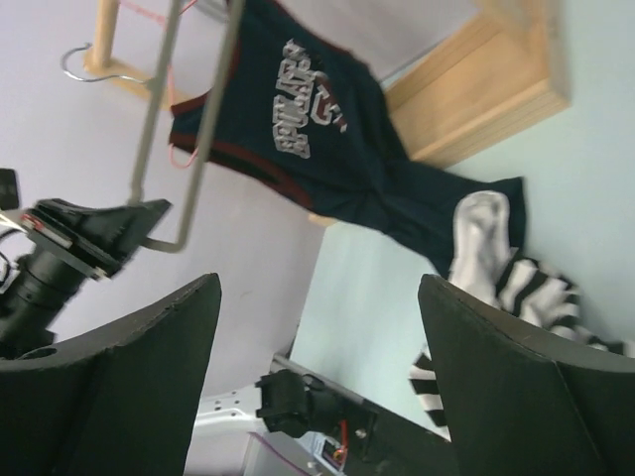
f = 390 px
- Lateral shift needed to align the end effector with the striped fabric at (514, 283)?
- 8.3 inches to the right
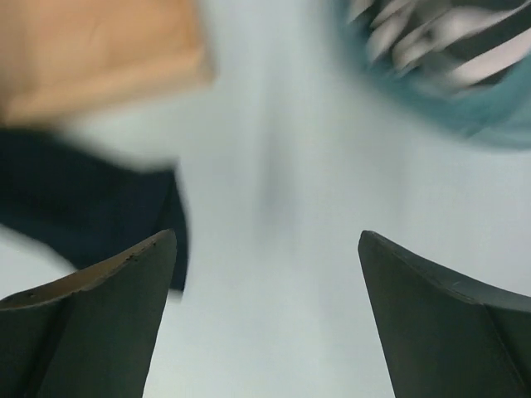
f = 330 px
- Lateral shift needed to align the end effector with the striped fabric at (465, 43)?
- 6.0 inches to the right
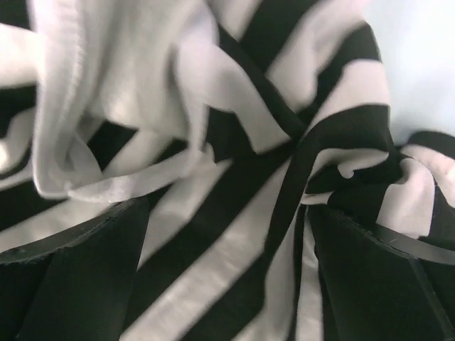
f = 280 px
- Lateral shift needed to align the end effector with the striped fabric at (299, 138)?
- 1.2 inches to the right
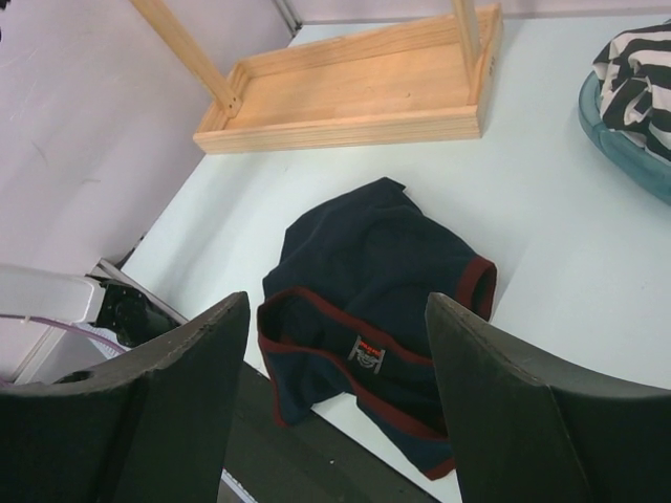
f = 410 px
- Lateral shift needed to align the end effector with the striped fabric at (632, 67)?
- 11.6 inches to the right
